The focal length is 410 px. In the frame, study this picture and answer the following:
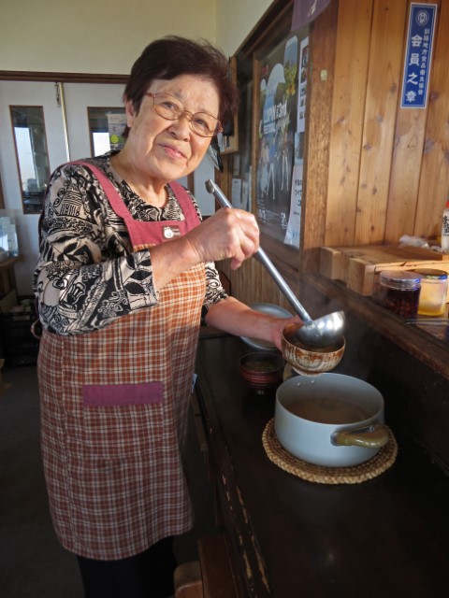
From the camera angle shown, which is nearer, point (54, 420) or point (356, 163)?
point (54, 420)

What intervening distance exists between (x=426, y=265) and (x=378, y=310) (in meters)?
0.21

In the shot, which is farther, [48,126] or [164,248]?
[48,126]

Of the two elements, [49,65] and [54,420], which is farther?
[49,65]

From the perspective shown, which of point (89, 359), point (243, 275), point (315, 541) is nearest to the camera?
point (315, 541)

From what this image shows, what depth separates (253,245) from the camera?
2.83 feet

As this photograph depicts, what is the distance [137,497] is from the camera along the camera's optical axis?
1165 mm

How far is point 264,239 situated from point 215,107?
107cm

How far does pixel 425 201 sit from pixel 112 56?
9.74ft

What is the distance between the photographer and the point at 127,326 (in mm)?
1023

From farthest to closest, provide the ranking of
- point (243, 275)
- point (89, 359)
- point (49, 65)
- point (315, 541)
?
point (49, 65)
point (243, 275)
point (89, 359)
point (315, 541)

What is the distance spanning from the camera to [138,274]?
0.82 metres

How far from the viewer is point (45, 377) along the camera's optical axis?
3.54ft

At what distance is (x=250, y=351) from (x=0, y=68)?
3265 millimetres

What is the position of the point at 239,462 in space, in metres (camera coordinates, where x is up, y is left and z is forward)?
(-0.36, -0.03, 0.92)

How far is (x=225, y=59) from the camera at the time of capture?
1092mm

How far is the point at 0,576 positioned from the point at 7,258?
8.24 ft

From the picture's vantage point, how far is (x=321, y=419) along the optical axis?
37.6 inches

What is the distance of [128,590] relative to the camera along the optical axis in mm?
1275

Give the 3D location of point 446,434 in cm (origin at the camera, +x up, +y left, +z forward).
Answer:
(-30, -49, 91)

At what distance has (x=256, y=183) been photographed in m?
2.24

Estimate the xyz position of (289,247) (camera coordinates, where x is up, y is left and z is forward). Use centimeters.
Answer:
(22, -27, 171)

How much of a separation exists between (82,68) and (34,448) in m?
2.90
